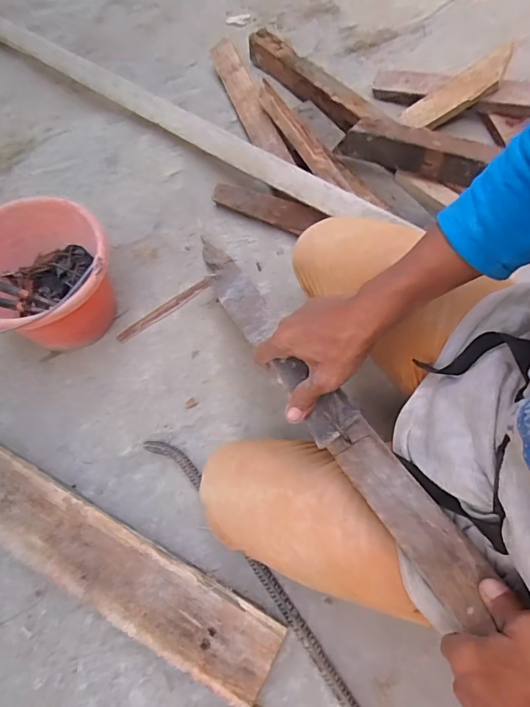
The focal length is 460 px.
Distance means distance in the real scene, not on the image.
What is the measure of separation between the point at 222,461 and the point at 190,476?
12.0cm

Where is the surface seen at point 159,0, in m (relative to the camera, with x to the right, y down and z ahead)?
(-0.259, -0.876, 1.294)

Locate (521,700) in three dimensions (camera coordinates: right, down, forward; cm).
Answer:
(15.2, 20.6, 24.5)

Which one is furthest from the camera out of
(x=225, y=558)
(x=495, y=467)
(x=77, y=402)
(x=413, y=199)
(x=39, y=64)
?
(x=39, y=64)

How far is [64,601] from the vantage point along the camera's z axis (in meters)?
0.643

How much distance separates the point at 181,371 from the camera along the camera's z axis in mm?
815

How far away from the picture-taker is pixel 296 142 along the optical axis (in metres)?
0.950

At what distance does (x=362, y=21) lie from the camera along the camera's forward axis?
118.6 cm

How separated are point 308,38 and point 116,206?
25.23 inches

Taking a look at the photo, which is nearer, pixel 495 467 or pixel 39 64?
pixel 495 467

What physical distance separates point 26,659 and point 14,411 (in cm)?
38.1

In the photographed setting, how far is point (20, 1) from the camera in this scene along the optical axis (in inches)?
54.78

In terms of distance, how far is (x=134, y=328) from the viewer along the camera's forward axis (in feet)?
2.822

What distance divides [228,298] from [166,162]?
0.448m

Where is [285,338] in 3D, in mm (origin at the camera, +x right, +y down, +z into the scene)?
(20, -12, 450)

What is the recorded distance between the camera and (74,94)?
3.912 ft

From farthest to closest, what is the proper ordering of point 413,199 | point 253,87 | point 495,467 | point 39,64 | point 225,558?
point 39,64, point 253,87, point 413,199, point 225,558, point 495,467

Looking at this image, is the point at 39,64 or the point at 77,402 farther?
the point at 39,64

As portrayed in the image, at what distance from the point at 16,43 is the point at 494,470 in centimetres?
138.2

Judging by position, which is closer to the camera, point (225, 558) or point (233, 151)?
point (225, 558)

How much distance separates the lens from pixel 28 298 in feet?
2.550

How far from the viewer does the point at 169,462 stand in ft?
2.406

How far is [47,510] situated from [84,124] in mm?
872
